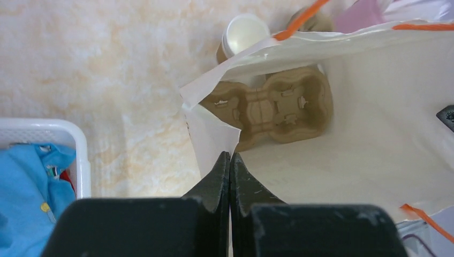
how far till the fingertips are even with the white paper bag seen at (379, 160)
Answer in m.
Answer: ~0.039 m
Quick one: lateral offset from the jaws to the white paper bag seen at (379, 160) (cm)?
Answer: 14.4 cm right
